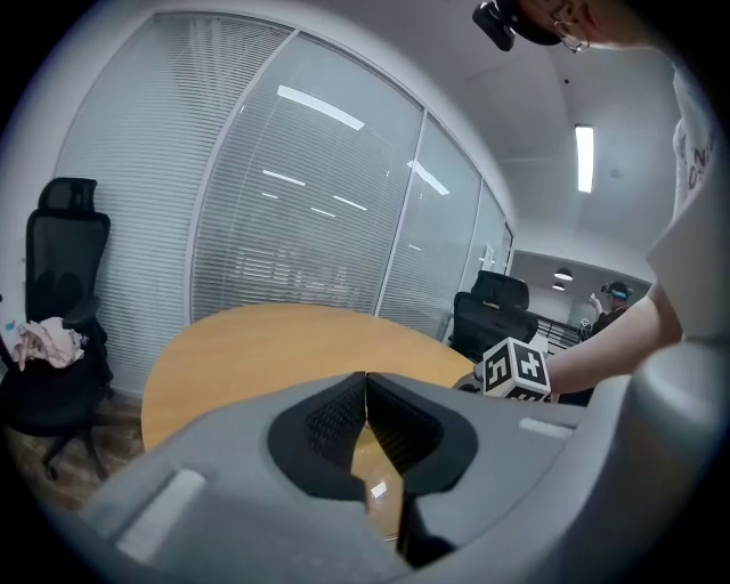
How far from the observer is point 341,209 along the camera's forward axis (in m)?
0.91

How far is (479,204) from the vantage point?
1702mm

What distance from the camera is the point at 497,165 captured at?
188.4cm

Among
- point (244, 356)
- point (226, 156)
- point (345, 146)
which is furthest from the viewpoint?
point (345, 146)

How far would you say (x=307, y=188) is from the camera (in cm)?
78.5

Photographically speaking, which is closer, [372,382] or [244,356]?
[372,382]

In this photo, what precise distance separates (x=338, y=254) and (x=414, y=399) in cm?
95.0

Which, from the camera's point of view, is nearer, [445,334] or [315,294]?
[315,294]

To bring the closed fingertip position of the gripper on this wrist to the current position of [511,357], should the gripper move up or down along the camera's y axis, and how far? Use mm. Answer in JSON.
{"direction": "down", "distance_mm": 29}

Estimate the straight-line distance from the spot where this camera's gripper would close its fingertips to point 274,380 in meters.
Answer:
0.30

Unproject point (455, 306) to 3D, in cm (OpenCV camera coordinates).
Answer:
(61.7, 11.8, 108.3)

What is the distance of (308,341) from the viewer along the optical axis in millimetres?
507

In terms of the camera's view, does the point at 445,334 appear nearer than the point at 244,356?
No

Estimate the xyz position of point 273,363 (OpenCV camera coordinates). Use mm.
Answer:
(-213, 174, 356)

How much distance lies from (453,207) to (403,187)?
66.4cm

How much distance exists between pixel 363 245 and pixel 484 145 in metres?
2.33

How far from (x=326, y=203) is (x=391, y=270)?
620 millimetres

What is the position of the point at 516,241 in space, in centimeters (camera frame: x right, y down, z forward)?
(330.1, -104.1, 296.5)

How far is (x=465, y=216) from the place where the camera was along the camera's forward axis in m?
1.57

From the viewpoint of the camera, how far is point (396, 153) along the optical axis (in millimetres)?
982

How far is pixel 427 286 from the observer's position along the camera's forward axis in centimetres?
147.5

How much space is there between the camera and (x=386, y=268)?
1176 mm

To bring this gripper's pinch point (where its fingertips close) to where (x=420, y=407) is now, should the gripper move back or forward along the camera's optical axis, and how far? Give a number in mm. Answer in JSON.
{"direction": "back", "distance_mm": 46}

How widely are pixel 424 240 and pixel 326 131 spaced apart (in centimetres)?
101.2

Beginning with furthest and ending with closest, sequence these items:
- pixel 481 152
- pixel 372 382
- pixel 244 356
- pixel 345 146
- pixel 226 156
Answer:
pixel 481 152 > pixel 345 146 > pixel 226 156 > pixel 244 356 > pixel 372 382

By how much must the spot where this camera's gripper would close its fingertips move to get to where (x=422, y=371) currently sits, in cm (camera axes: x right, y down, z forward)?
(16.8, 19.7, 36.9)

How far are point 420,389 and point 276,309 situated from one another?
29.20 inches
